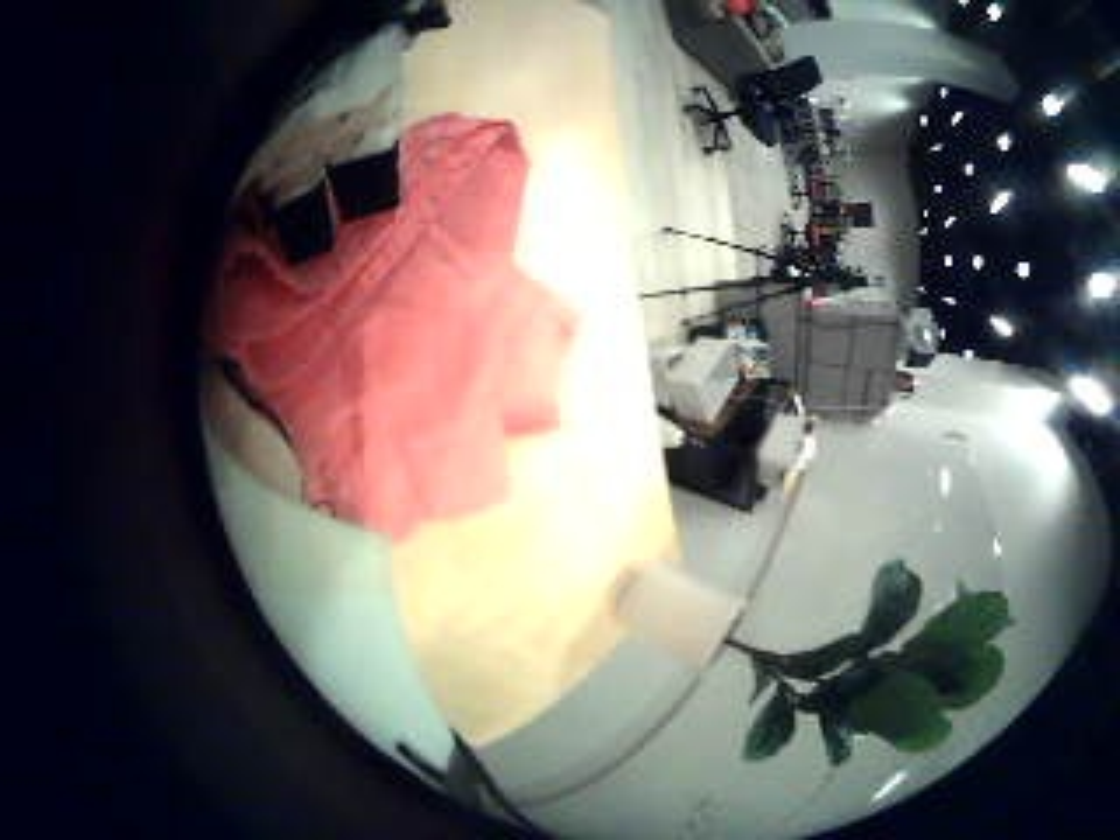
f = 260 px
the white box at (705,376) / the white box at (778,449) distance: 492 mm
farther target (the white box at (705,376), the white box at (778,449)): The white box at (705,376)
